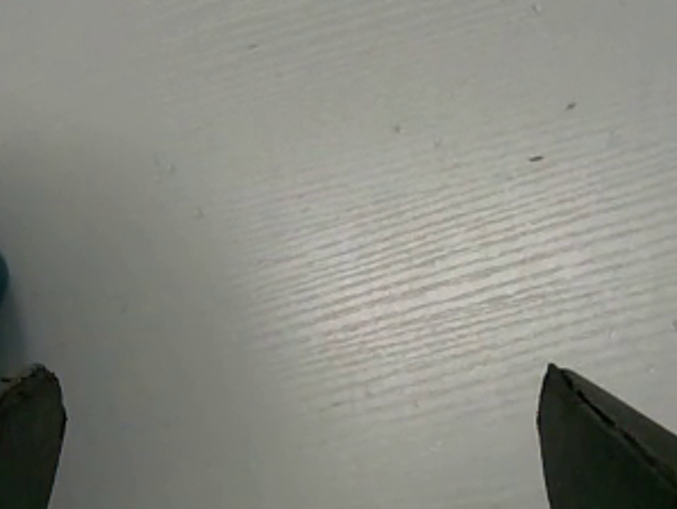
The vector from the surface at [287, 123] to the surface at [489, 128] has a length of 0.08 meters.
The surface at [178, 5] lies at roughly 0.36 meters from the camera.
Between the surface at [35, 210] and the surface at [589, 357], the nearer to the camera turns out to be the surface at [589, 357].
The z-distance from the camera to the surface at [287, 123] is 0.34 meters.
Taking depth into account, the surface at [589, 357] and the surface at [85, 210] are 0.20 meters apart.
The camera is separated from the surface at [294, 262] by 0.33 meters.
